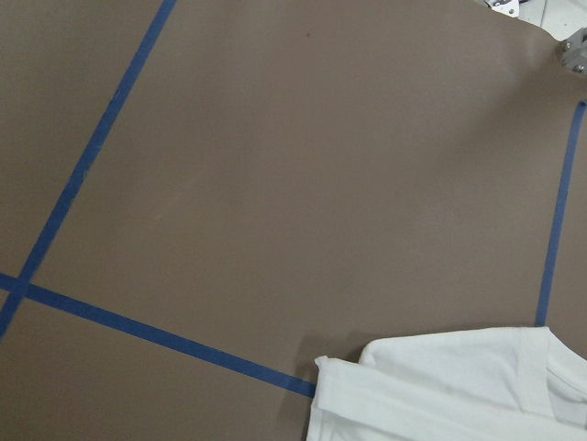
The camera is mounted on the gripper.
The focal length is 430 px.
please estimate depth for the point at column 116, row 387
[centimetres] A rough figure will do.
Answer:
29 cm
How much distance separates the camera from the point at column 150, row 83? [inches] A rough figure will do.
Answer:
14 in
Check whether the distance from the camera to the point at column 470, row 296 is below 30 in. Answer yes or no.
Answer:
yes
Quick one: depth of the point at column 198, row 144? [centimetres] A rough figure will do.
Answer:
34 cm
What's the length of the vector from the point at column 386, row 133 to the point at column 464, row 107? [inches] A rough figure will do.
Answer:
3 in
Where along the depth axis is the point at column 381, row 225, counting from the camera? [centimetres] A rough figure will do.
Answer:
36 cm
